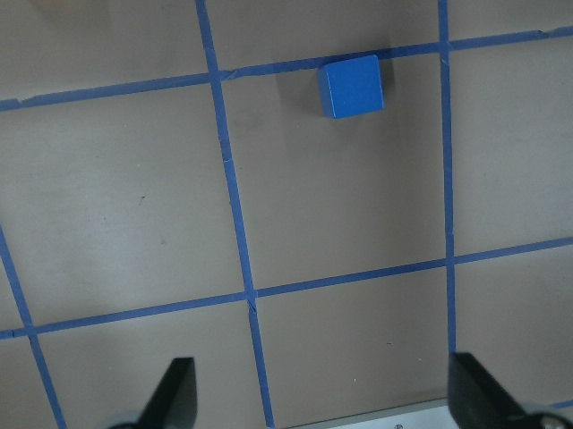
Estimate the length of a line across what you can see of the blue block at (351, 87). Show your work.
Actual span ≈ 5.0 cm
Edge pixels: (346, 60), (356, 114)
Apparent span = √((356 − 346)² + (114 − 60)²) = 55 px
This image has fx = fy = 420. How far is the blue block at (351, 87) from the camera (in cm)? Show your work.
Distance from the camera = focal length × actual span ÷ apparent span = 420 × 5.0 ÷ 55 = 38.2 cm
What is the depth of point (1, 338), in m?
0.458
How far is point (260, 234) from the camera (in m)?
0.462
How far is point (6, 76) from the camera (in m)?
0.396
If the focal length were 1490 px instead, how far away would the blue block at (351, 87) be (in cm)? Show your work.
Distance from the camera = focal length × actual span ÷ apparent span = 1490 × 5.0 ÷ 55 = 135.5 cm
